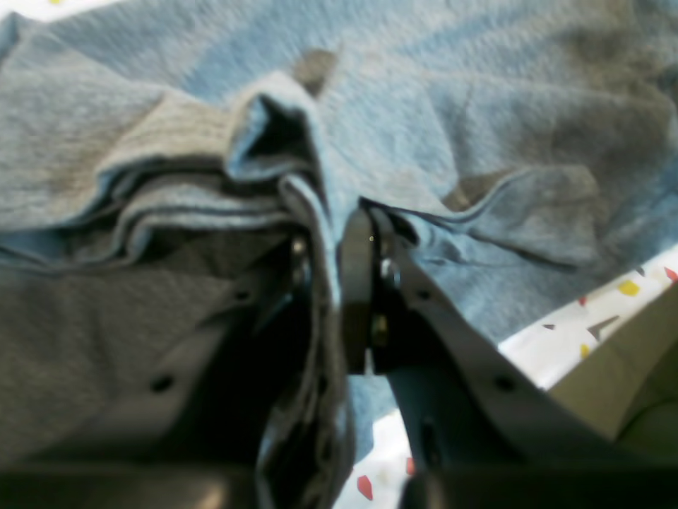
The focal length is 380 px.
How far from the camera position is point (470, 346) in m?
0.069

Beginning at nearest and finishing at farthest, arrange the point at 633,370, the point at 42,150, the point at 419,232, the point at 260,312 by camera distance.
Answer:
the point at 260,312, the point at 42,150, the point at 419,232, the point at 633,370

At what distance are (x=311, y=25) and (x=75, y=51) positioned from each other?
104mm

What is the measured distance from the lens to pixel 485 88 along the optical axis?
196 millimetres

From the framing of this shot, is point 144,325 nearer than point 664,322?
Yes

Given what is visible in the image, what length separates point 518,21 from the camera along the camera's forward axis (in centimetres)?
22.4

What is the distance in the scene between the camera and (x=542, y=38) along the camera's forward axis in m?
0.227

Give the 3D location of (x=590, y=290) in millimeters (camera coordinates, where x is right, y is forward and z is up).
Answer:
(162, 247, -24)

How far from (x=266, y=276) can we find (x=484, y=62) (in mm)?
195

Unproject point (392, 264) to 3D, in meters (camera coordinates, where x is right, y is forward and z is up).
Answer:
(0.013, 0.095, -0.002)

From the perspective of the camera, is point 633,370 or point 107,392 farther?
point 633,370

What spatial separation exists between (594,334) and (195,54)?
0.278 m

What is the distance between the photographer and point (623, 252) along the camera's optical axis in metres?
0.248

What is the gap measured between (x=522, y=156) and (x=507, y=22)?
7.9cm

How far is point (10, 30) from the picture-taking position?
0.497ft

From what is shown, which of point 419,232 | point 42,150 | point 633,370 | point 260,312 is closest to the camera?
point 260,312

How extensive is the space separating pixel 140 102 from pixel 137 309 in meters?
0.078

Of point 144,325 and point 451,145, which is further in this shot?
point 451,145

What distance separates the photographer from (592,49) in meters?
0.237

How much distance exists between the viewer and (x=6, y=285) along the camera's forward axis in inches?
5.64

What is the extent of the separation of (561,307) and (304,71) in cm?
20.7

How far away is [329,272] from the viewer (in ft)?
0.309

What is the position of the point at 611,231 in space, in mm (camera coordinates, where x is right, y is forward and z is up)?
(174, 245, 15)
